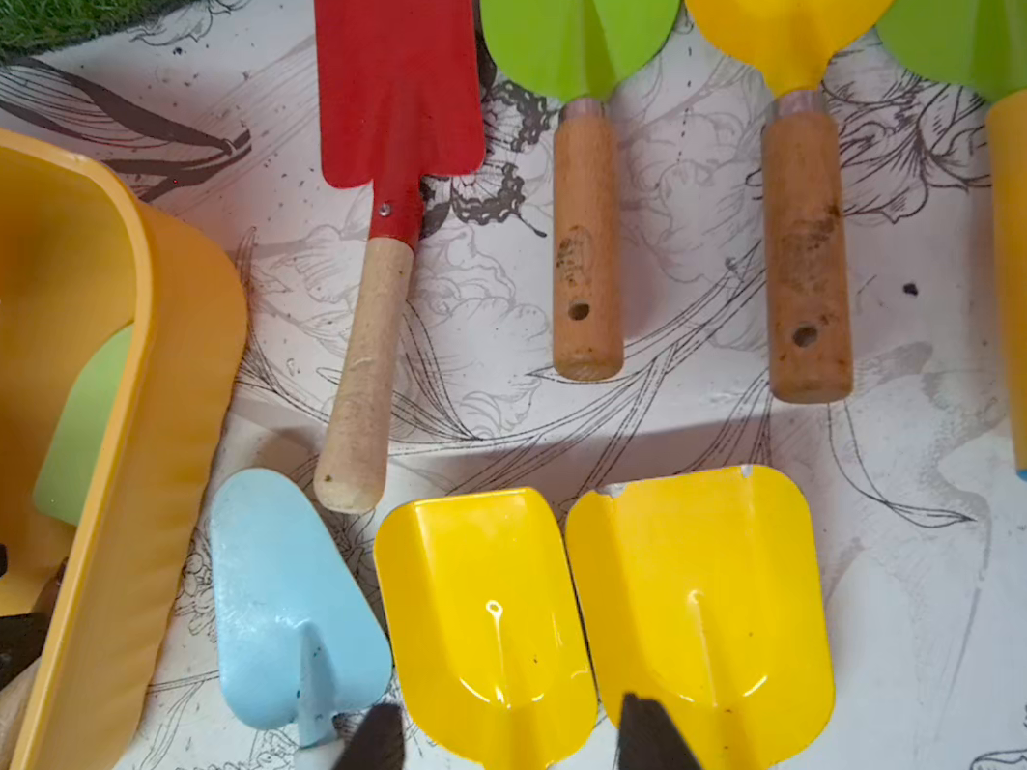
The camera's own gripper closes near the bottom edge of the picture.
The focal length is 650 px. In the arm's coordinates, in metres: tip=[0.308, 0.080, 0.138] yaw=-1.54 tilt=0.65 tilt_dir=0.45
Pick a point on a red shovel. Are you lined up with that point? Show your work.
Red shovel: at (396, 29)
Going straight down, the gripper lands at: (622, 590)
Gap right in the picture ≈ -0.080 m
Gap up in the picture ≈ 0.185 m
Picture right, in the arm's axes = (cos(yaw), sin(yaw)) = (cos(-1.54), sin(-1.54)) = (0.031, -1.000)
Picture up, in the arm's axes = (-sin(yaw), cos(yaw)) = (1.000, 0.031)
Move = gap right · picture right + gap up · picture up = -0.080 · (0.031, -1.000) + 0.185 · (1.000, 0.031) = (0.183, 0.086) m
New position = tip + move = (0.308, 0.080) + (0.183, 0.086) = (0.491, 0.166) m
Distance to move = √(0.183² + 0.086²) = 0.202 m
Lined up (within 0.02 m)? 0.202 ≥ 0.02, so no
